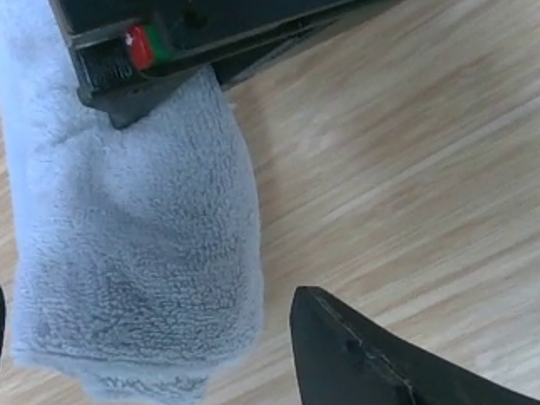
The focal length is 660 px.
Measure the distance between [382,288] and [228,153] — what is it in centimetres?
7.0

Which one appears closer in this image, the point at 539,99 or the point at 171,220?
the point at 171,220

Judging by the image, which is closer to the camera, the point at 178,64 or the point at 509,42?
the point at 178,64

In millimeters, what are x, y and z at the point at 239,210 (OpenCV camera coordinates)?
(-8, 2, 170)

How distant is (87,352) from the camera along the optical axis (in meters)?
0.159

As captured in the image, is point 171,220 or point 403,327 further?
point 403,327

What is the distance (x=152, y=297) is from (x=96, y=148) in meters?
0.041

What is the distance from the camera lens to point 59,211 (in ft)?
0.540

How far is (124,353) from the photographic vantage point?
161 millimetres

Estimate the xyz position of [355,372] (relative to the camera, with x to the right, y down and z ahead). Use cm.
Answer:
(1.3, 2.7, 10.6)

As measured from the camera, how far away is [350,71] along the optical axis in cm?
20.2

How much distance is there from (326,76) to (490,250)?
6.9cm

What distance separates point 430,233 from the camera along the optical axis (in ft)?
0.658

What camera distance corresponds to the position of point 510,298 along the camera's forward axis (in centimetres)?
19.7

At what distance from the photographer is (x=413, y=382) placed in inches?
3.67

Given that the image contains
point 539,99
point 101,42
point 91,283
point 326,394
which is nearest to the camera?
point 101,42

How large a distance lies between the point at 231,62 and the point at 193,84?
1.4 cm

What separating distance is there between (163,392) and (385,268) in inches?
3.00

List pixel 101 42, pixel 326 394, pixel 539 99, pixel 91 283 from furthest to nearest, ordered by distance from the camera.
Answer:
1. pixel 539 99
2. pixel 91 283
3. pixel 326 394
4. pixel 101 42

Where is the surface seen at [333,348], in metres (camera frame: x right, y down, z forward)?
(0.011, 0.026, 0.117)

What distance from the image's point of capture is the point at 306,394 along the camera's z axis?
13.7 cm

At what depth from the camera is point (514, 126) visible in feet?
0.636

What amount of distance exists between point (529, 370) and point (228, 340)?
8.9 centimetres
